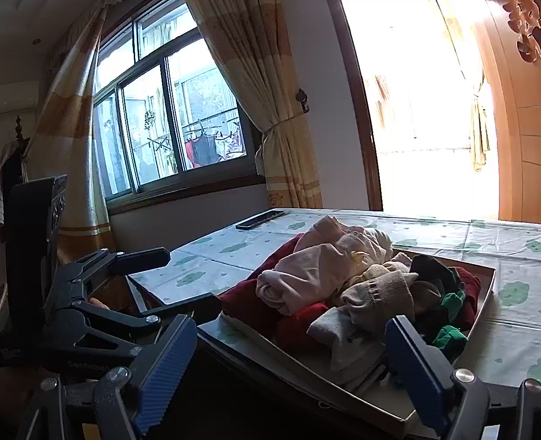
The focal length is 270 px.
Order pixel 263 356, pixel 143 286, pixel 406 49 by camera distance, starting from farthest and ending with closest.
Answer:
pixel 406 49, pixel 143 286, pixel 263 356

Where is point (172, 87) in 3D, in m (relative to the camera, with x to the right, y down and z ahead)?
(-0.697, -0.933, 1.655)

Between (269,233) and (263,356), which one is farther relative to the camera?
(269,233)

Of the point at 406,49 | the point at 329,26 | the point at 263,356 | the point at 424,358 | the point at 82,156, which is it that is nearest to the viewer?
the point at 424,358

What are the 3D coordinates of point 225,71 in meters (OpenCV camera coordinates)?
(-0.252, -0.795, 1.281)

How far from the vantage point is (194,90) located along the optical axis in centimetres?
161.4

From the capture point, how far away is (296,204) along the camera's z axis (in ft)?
4.455

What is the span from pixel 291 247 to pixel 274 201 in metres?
1.014

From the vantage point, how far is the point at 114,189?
2082mm

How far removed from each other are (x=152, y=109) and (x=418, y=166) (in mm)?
2556

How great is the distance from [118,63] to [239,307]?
241.0 cm

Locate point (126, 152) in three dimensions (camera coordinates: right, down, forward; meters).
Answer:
(-1.151, -0.552, 1.898)

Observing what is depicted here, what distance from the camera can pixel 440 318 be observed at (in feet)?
0.619

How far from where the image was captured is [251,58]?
1.240 m

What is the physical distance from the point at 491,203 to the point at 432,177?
31.21 inches

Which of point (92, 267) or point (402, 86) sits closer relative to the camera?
point (92, 267)

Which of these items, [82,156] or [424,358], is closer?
[424,358]

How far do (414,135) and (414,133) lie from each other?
0.025 meters

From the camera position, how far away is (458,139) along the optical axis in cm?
227.3

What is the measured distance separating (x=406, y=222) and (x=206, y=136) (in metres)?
1.422

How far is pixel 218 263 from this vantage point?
58.3 cm

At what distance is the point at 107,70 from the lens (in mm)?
1811

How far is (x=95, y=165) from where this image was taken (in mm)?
1743
